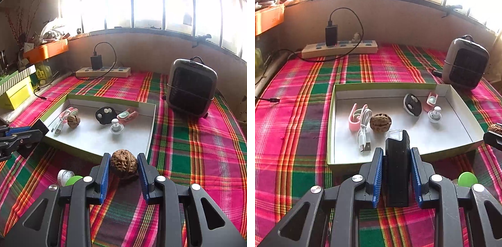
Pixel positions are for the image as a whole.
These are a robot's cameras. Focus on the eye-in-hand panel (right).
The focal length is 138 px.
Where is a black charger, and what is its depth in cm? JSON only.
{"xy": [331, 35], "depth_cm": 35.3}
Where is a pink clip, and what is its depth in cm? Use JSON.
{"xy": [354, 117], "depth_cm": 21.0}
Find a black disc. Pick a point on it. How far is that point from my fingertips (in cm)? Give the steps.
Where the fingertips would meet: pixel (396, 152), depth ≈ 13.1 cm
Black disc: pixel (412, 105), depth ≈ 24.3 cm
Forward = object depth - fingertip depth = 24.3 - 13.1 = 11.2 cm
Right of the fingertips ≈ 2.9 cm
Down from the fingertips ≈ -5.5 cm
Straight-line distance = √(forward² + right² + down²) = √(11.2² + 2.9² + (-5.5)²) = 12.8 cm
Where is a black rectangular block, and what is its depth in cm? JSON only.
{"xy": [397, 166], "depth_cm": 9.8}
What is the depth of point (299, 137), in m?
0.179
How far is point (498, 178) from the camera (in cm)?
18.5
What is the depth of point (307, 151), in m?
0.168
